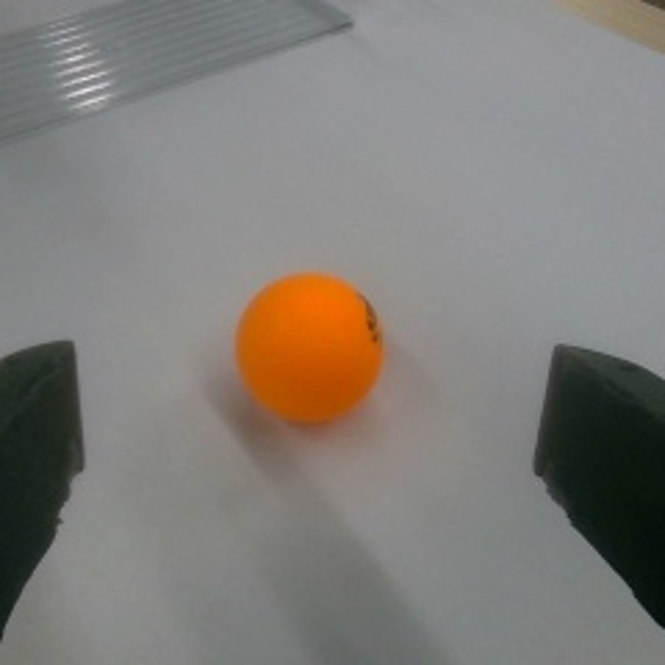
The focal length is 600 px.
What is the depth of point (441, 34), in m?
0.32
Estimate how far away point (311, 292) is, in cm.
15.7
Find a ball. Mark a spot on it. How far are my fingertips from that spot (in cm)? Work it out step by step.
Where the fingertips would meet: at (301, 367), depth ≈ 11.2 cm
Ball: at (308, 344), depth ≈ 15.2 cm
Forward = object depth - fingertip depth = 15.2 - 11.2 = 4.0 cm
Right of the fingertips ≈ 0.5 cm
Down from the fingertips ≈ -0.3 cm
Distance = √(forward² + right² + down²) = √(4.0² + 0.5² + (-0.3)²) = 4.0 cm
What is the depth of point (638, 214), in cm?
23.3
